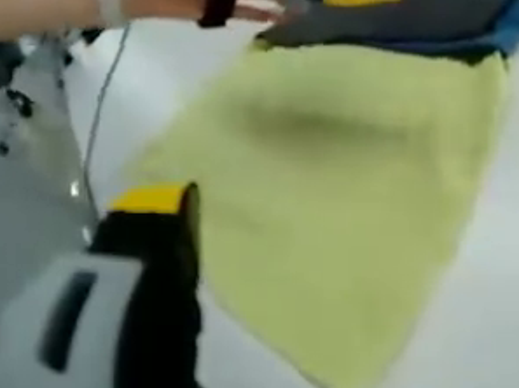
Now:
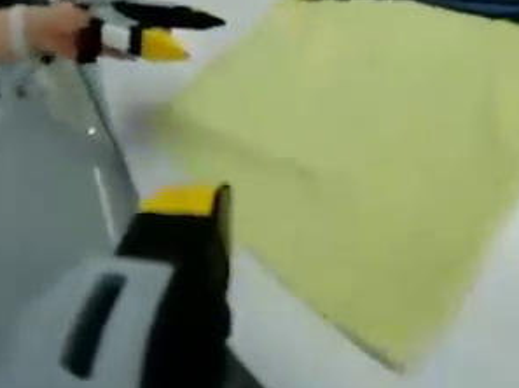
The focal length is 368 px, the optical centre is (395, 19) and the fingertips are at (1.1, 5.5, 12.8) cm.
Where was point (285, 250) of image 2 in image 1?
[242, 293]
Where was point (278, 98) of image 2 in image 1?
[234, 151]
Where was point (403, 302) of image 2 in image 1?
[351, 337]
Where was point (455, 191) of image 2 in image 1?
[398, 230]
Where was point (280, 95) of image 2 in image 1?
[236, 147]
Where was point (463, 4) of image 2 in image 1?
[405, 45]
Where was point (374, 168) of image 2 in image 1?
[322, 212]
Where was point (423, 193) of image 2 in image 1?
[368, 233]
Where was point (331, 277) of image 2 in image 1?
[283, 315]
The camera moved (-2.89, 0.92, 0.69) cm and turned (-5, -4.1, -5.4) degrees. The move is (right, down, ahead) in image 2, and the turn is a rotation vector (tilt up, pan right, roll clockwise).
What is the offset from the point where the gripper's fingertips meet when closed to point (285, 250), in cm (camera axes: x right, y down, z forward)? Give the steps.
Match in image 1: (242, 293)
Lens distortion: too large to triangulate
Depth by eye ~ 18.0 cm
Right of the camera ~ -6.5 cm
Down from the camera ~ 13.7 cm
From the fingertips = (right, down, depth) - fingertips = (-6.5, 13.7, 18.0) - (1.1, 5.5, 12.8) = (-7.6, 8.2, 5.2) cm
Between the fingers? no
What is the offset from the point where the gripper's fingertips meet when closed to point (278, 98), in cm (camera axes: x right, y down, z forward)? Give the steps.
Match in image 1: (234, 151)
Lens distortion: too large to triangulate
Depth by eye ~ 30.7 cm
Right of the camera ~ -10.3 cm
Down from the camera ~ 7.0 cm
From the fingertips = (right, down, depth) - fingertips = (-10.3, 7.0, 30.7) - (1.1, 5.5, 12.8) = (-11.4, 1.5, 17.9) cm
Between the fingers? no
